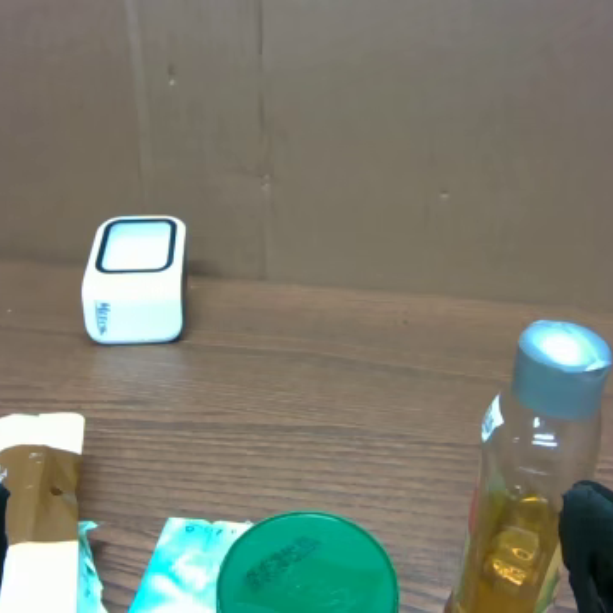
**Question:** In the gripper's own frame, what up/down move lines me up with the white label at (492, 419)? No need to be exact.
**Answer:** 6 cm down

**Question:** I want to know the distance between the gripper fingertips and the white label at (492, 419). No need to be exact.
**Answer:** around 15 cm

